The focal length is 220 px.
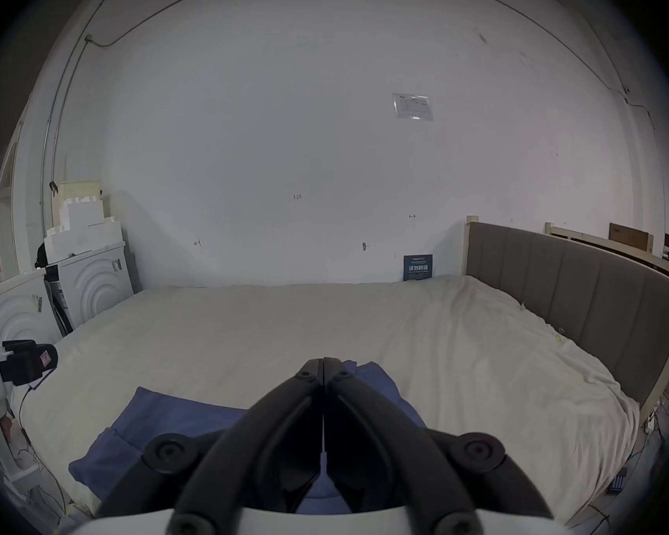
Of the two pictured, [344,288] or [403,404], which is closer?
[403,404]

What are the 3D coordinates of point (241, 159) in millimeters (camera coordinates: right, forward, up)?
(-506, 1060, 599)

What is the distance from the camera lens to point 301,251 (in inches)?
46.76

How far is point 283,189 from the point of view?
110.7cm

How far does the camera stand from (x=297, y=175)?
108.9 centimetres

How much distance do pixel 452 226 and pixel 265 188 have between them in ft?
3.482

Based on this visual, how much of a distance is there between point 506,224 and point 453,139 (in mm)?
630

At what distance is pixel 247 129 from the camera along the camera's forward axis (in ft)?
3.332

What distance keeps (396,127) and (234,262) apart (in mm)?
1185

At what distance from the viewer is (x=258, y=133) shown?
102.5 cm

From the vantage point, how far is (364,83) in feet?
3.120

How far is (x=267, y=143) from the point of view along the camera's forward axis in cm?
104.1

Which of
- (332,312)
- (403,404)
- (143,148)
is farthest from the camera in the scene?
(143,148)

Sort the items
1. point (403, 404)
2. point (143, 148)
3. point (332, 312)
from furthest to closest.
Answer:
point (143, 148) → point (332, 312) → point (403, 404)

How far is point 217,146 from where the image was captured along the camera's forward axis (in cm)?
103.3

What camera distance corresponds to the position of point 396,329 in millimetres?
650

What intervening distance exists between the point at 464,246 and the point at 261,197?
1171 mm

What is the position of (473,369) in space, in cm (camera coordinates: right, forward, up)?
(34.0, 43.2, -24.3)

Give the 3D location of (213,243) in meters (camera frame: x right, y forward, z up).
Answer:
(-0.709, 1.173, 0.144)

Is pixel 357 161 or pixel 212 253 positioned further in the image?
pixel 212 253

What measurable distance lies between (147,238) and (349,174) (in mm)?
1393

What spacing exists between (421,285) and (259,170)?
40.59 inches

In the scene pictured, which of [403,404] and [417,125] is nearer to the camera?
[403,404]
